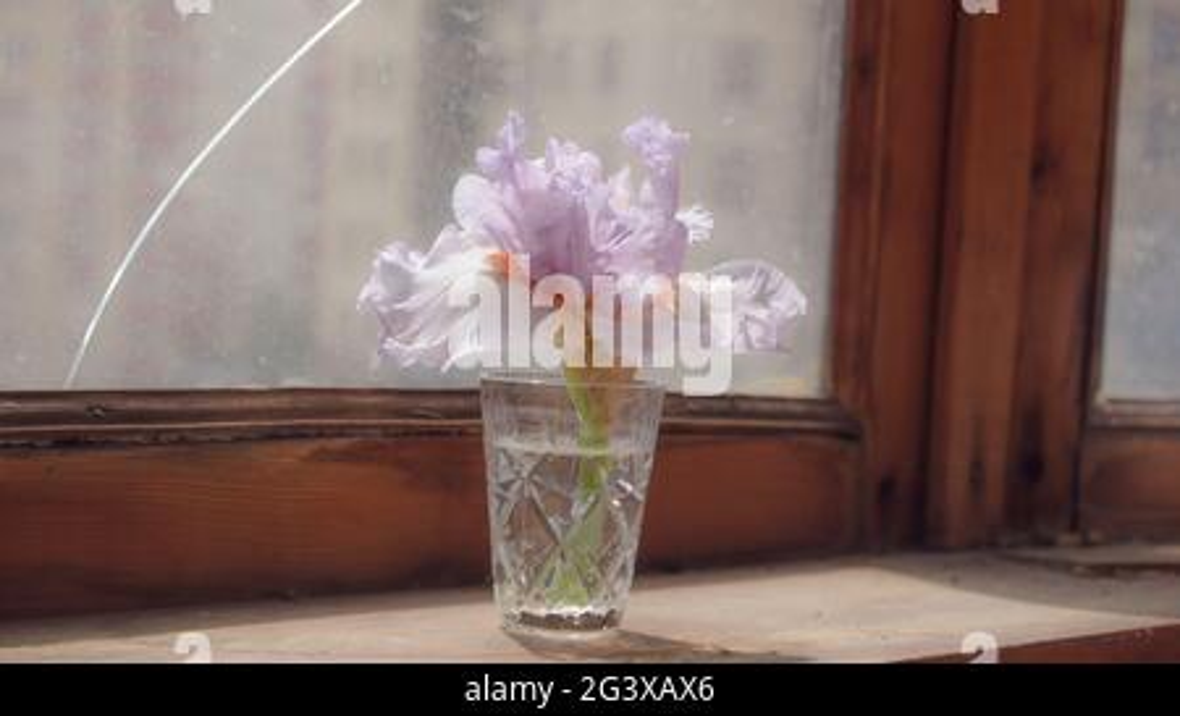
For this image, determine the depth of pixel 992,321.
125.4cm

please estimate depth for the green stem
99.3cm

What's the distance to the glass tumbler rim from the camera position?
99.0cm

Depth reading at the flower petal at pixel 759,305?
99.1cm

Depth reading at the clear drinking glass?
99.2cm

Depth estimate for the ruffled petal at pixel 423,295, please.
96.8cm

